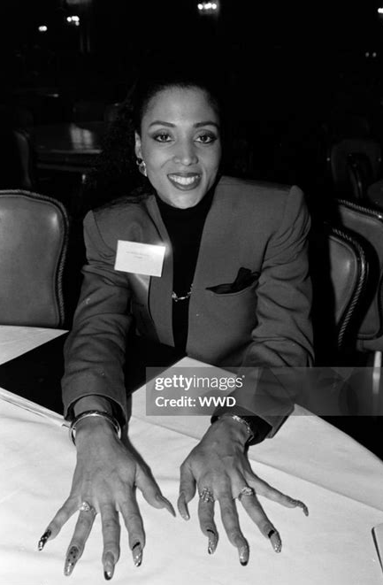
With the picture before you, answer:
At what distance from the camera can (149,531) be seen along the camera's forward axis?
33.1 inches

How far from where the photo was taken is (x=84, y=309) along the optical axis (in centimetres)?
138

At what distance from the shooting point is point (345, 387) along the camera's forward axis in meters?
2.22

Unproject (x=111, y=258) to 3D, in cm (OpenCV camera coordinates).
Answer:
(-20, -8, 145)

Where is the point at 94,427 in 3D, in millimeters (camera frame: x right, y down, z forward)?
(-169, 234, 1022)

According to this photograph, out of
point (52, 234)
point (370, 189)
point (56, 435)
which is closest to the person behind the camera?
point (56, 435)

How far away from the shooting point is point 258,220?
1.41 m

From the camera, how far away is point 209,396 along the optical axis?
45.9 inches

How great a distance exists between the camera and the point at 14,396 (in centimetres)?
114

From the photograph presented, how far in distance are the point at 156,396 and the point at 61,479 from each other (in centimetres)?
28

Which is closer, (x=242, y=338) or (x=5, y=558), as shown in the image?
(x=5, y=558)

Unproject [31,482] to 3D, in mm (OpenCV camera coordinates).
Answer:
(-252, 299, 929)

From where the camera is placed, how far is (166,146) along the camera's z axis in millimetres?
1368

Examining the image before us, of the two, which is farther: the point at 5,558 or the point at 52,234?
the point at 52,234

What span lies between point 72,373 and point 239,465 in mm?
401

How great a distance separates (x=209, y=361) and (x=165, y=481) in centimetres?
57

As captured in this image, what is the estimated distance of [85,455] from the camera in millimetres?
976

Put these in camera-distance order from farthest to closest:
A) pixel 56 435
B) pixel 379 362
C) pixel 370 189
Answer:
pixel 370 189 > pixel 379 362 > pixel 56 435

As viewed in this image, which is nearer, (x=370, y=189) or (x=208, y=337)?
(x=208, y=337)

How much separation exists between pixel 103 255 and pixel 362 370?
1338 millimetres

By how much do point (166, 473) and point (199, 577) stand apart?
0.69 feet

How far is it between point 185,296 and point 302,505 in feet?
2.26

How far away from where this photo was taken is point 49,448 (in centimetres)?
102
